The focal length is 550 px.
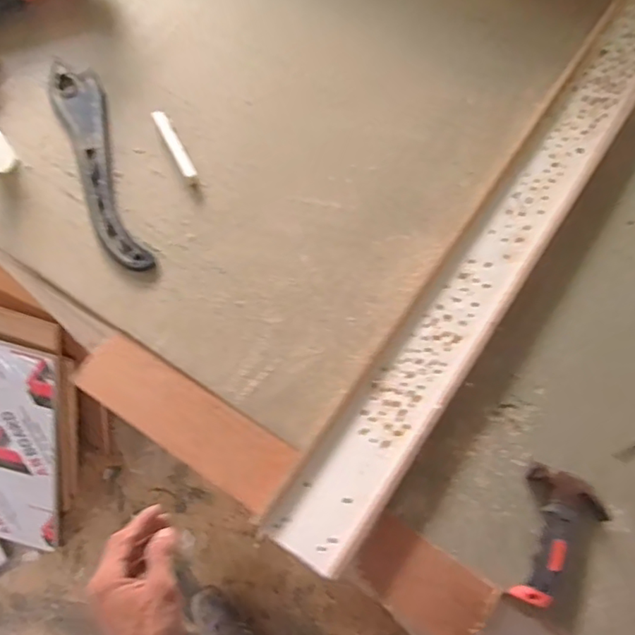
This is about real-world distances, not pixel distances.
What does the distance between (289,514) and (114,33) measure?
781 mm

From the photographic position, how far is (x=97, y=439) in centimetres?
136.0

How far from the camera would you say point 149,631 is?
422 millimetres

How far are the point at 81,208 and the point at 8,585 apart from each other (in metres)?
1.036

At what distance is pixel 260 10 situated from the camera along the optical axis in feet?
3.101

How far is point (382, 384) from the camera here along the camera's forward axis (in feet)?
2.212

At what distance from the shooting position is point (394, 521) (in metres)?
0.608

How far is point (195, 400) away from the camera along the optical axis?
26.62 inches

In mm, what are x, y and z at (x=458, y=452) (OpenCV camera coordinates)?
(174, 169, 661)

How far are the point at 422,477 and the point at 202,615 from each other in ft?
2.749

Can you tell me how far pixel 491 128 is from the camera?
84.8cm

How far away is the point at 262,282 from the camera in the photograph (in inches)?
29.11

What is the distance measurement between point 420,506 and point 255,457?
0.672 feet

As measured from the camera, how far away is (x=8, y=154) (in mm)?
787

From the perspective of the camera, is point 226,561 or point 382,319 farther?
point 226,561

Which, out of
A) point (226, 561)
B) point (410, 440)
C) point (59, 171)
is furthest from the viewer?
point (226, 561)

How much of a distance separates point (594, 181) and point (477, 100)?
219mm

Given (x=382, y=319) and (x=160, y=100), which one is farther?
(x=160, y=100)

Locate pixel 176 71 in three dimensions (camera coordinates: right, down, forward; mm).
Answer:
(-217, -374, 888)

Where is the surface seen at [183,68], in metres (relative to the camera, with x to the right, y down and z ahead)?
(-0.208, -0.380, 0.891)

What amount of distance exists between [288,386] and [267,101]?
0.460 metres

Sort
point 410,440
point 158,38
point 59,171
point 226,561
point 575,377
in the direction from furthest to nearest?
point 226,561 → point 158,38 → point 59,171 → point 575,377 → point 410,440

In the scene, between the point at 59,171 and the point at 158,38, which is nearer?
the point at 59,171
